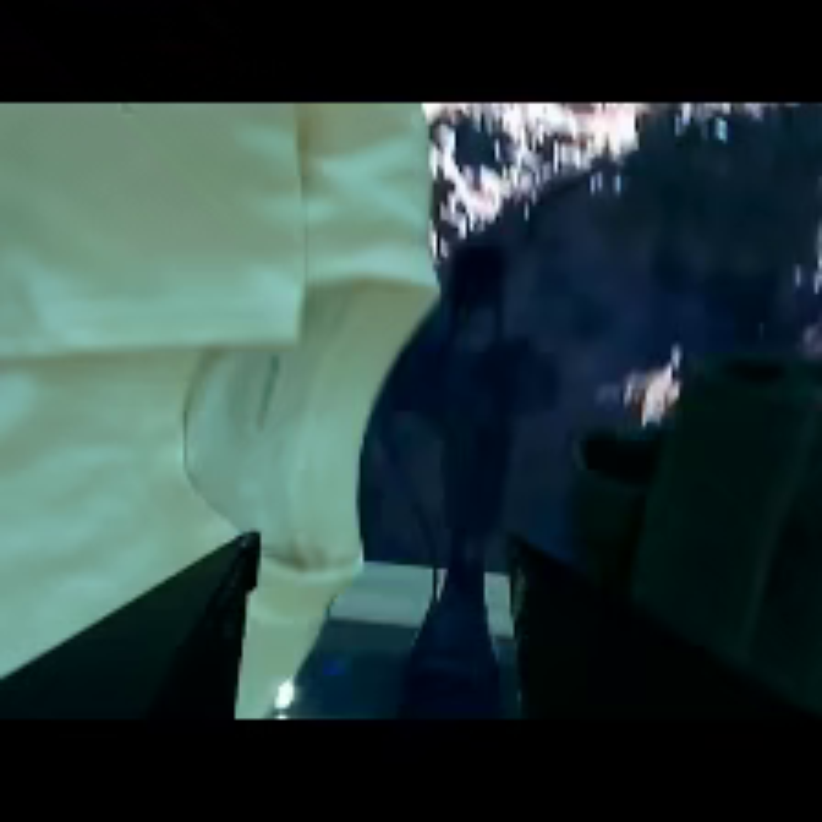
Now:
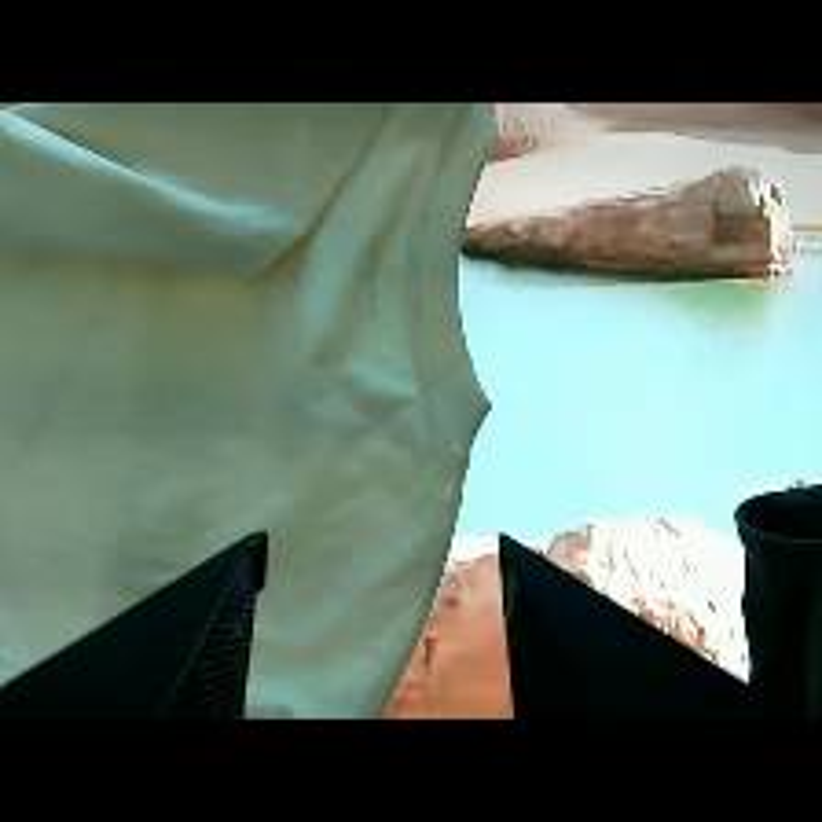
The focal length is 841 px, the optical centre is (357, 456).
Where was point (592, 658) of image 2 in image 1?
on the gripper
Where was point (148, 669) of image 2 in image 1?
on the gripper
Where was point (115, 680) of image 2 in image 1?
on the gripper
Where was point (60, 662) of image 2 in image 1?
on the gripper
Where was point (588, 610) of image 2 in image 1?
on the gripper
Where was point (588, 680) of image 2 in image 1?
on the gripper
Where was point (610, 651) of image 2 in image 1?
on the gripper
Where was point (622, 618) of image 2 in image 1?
on the gripper
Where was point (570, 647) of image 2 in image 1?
on the gripper
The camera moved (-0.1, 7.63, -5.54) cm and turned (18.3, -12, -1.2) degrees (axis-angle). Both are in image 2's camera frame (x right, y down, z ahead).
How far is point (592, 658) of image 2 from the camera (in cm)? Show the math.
Match in image 1: it moves with the camera, so can't triangulate
Depth ≈ 11.4 cm
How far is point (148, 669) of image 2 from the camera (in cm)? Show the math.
Match in image 1: it moves with the camera, so can't triangulate
Depth ≈ 10.8 cm
